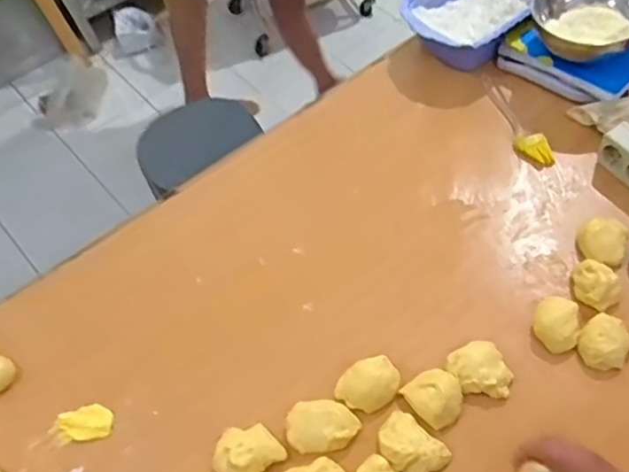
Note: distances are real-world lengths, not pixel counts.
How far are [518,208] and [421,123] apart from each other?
7.96 inches

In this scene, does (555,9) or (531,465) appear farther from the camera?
(555,9)

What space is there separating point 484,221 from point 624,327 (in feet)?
0.824

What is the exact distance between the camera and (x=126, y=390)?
717 millimetres

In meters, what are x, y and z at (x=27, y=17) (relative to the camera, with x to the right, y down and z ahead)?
(-0.935, -0.712, 2.335)

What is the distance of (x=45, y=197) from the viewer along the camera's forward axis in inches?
101.47

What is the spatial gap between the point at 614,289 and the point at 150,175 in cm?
104.9

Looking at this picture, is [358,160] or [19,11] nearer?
[358,160]

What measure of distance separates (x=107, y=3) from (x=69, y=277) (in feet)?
5.977

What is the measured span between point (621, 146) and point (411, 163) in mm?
291

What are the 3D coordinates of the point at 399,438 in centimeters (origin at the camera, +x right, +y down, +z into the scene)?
(9.2, 21.8, 58.3)

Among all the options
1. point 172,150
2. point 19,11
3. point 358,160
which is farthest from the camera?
point 19,11

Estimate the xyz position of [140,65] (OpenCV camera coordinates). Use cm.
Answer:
(-60.4, -59.7, 240.7)

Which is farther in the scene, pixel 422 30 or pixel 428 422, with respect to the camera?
pixel 422 30

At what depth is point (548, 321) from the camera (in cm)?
63.6

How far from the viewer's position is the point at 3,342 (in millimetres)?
781

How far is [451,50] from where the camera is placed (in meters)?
0.910

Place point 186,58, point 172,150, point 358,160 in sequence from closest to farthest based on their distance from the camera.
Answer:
point 358,160, point 172,150, point 186,58

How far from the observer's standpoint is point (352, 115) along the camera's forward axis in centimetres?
91.2

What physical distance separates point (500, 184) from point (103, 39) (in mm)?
1984

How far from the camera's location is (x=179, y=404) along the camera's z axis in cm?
70.4

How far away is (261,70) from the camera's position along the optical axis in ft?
7.264

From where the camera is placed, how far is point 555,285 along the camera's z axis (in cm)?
68.4
